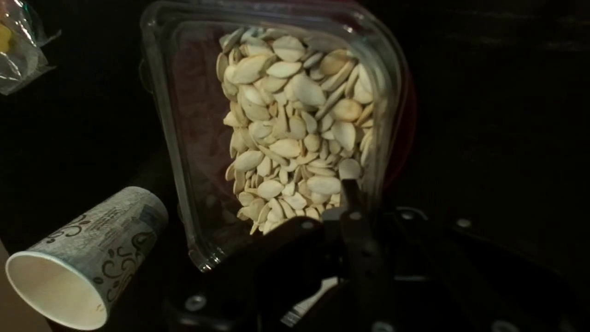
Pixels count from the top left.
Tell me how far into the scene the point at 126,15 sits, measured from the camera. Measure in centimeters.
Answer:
25.9cm
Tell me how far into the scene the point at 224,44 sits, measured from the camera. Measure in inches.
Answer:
6.7in
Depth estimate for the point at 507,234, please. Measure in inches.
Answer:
11.0in
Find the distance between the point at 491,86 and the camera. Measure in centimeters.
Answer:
22.7cm
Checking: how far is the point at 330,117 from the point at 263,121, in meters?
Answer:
0.038m
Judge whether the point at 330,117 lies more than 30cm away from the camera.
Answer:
no
